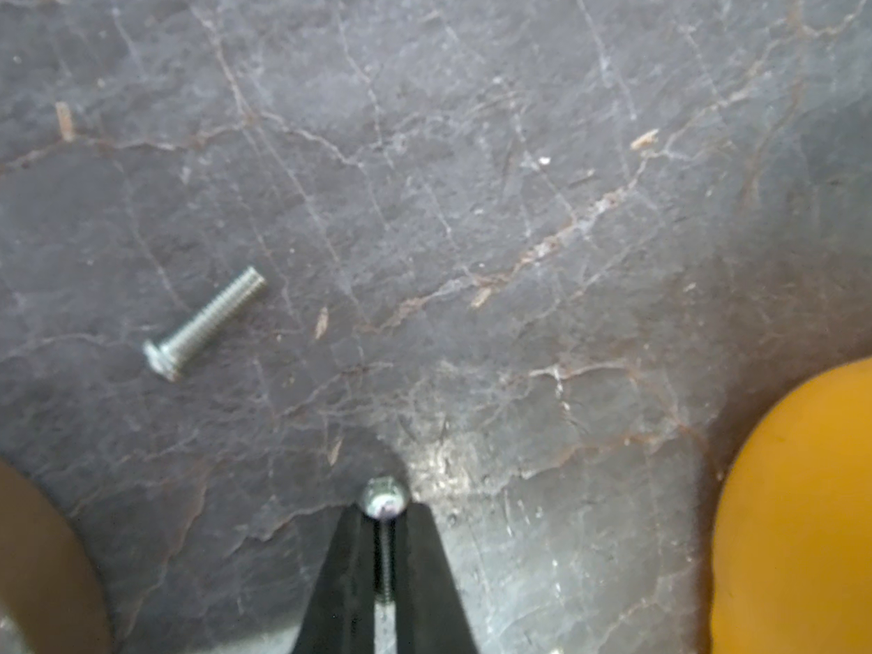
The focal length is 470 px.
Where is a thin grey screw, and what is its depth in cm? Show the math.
Position in the image: (166, 354)
Endpoints: (153, 369), (250, 266)
Apparent size = sqrt((250 - 153)^2 + (369 - 266)^2) = 141 px
Actual size ≈ 2.5 cm
Distance from the camera = focal length * actual size / apparent size = 470 * 2.5 / 141 = 8.3 cm
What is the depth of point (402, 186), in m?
0.091
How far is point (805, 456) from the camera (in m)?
0.095
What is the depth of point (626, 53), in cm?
9.7
